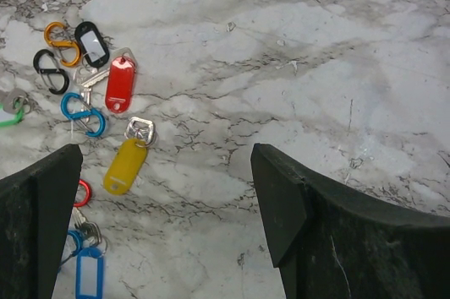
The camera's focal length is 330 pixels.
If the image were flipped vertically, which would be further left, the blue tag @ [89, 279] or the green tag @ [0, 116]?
the green tag
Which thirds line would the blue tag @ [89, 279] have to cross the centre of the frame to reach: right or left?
right
